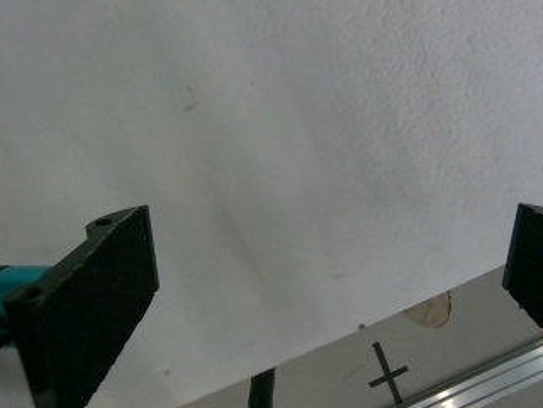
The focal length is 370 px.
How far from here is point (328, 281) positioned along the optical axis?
0.458ft

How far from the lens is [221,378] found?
0.475 feet

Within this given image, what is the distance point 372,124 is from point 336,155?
0.054ft

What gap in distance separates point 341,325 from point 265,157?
72 mm

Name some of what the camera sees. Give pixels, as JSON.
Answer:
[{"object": "aluminium rail", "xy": [509, 368]}]

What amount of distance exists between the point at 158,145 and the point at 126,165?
0.013 metres

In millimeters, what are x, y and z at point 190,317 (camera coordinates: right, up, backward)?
(-30, -42, -138)

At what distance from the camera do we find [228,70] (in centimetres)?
12.2

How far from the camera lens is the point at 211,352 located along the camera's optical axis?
5.59 inches

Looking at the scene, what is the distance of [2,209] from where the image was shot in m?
0.126

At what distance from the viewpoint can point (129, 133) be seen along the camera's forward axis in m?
0.124

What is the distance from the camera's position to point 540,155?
13.5 centimetres

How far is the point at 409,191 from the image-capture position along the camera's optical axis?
13.4cm

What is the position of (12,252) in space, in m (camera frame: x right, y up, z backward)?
(-0.088, -0.016, -0.129)

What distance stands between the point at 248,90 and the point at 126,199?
5.6 cm
